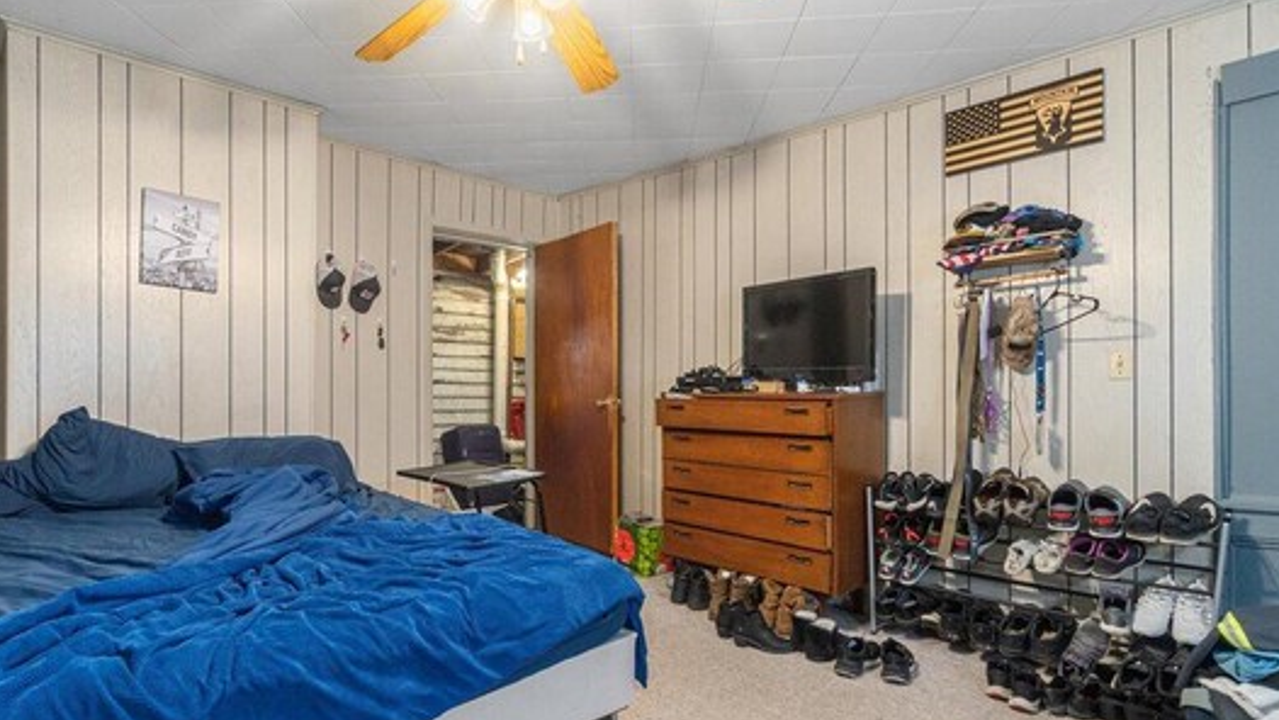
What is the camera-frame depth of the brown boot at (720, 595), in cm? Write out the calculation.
Edge pixels: (723, 570), (715, 620)
Actual size across the view ~ 25.1 cm
Size in the image = sqrt((723 - 715)**2 + (620 - 570)**2) = 51 px
Focal length ~ 650 px
Distance from the camera = focal length * actual size / size in the image = 650 * 25.1 / 51 = 319.9 cm
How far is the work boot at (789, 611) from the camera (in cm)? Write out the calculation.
Edge pixels: (797, 587), (782, 638)
Actual size across the view ~ 23.9 cm
Size in the image = sqrt((797 - 782)**2 + (638 - 587)**2) = 53 px
Distance from the camera = focal length * actual size / size in the image = 650 * 23.9 / 53 = 293.1 cm
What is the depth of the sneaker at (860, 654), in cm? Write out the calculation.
Edge pixels: (835, 657), (880, 657)
Actual size across the view ~ 18.2 cm
Size in the image = 880 - 835 = 45 px
Distance from the camera = focal length * actual size / size in the image = 650 * 18.2 / 45 = 262.9 cm
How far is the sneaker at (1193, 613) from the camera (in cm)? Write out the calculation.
Edge pixels: (1199, 580), (1190, 647)
Actual size across the view ~ 23.0 cm
Size in the image = sqrt((1199 - 1190)**2 + (647 - 580)**2) = 68 px
Distance from the camera = focal length * actual size / size in the image = 650 * 23.0 / 68 = 219.9 cm
